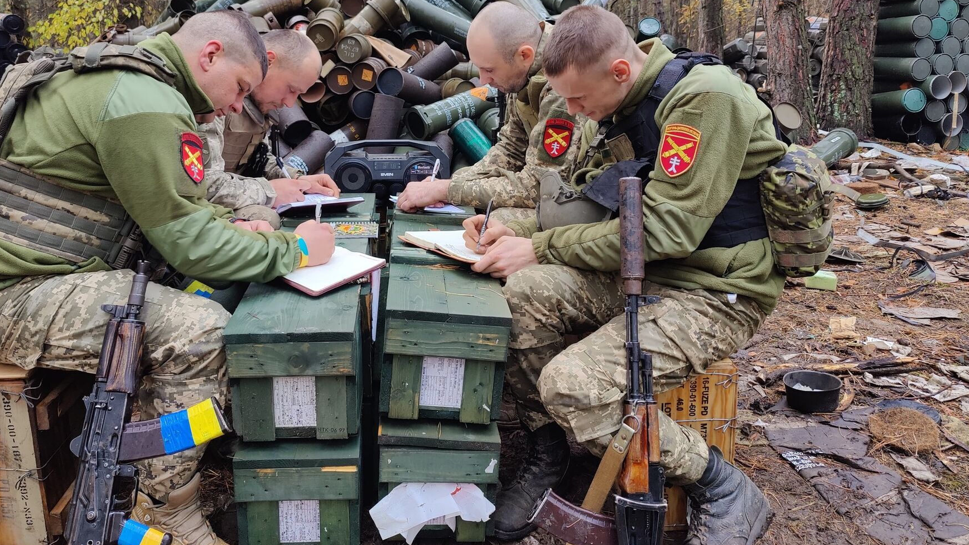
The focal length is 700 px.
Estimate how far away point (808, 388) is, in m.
3.49
